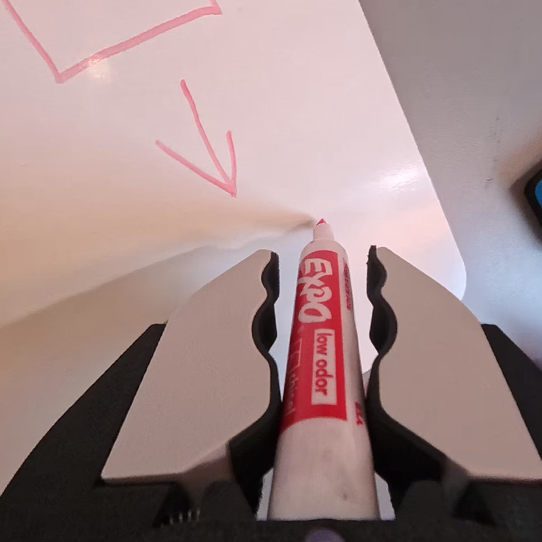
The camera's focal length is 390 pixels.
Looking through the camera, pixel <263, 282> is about 11.2 cm away.
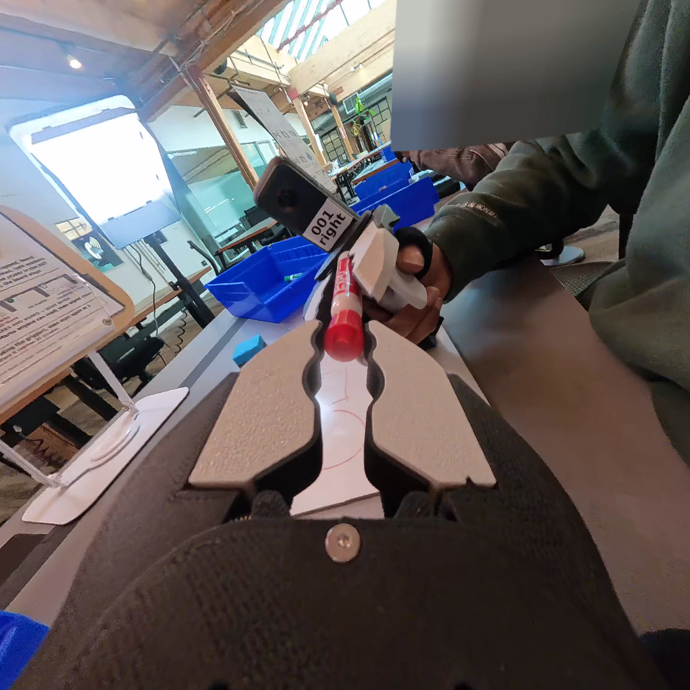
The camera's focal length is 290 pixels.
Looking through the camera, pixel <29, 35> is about 316.3 cm away.
